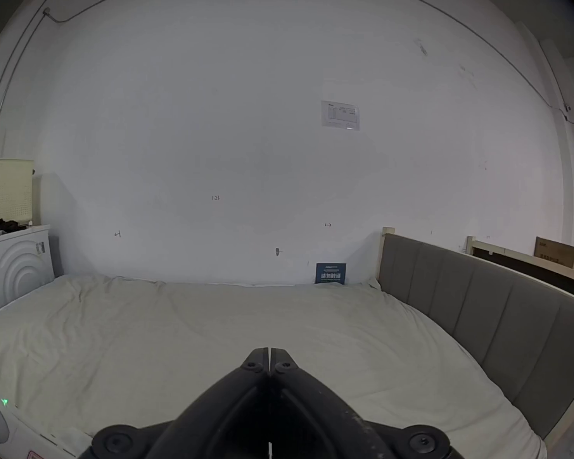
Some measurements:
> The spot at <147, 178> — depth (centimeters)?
107 centimeters
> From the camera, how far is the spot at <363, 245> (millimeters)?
1243 millimeters
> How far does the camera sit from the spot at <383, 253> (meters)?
1.14 meters
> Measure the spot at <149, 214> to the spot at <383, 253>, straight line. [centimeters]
133 centimeters
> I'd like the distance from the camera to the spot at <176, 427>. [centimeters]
4 centimeters
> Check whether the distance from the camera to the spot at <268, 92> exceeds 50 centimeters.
Yes
